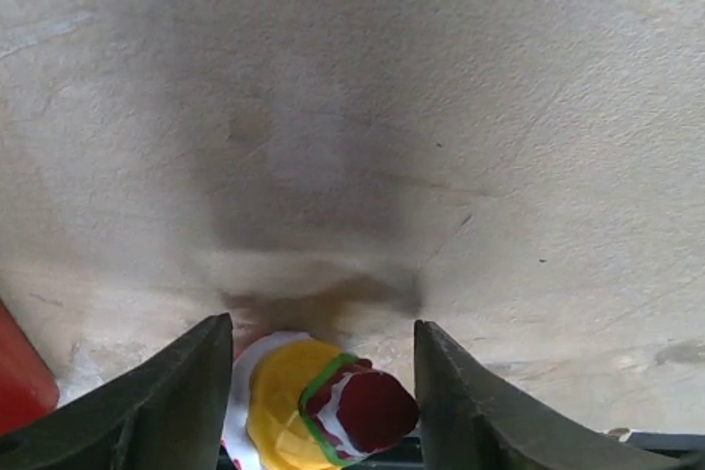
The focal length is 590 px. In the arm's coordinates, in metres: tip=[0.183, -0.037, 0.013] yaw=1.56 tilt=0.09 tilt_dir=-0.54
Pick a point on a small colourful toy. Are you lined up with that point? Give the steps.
Small colourful toy: pixel (311, 409)
Where the gripper would land: (320, 326)
Gap right in the image ~ 0.000 m
Gap up in the image ~ 0.007 m (measured parallel to the ground, though from here the point appears below the landing spot)
Image right, in the arm's axes = (cos(yaw), sin(yaw)) = (cos(1.56), sin(1.56)) = (0.011, 1.000)
Image up, in the arm's axes = (-sin(yaw), cos(yaw)) = (-1.000, 0.011)
Move = gap right * image right + gap up * image up = 0.000 * (0.011, 1.000) + 0.007 * (-1.000, 0.011) = (-0.007, 0.000) m
Target = tip + move = (0.183, -0.037) + (-0.007, 0.000) = (0.176, -0.037) m
Distance to move = sqrt((-0.007)**2 + 0.000**2) = 0.007 m
Lined up (within 0.02 m)? 0.007 < 0.02, so yes
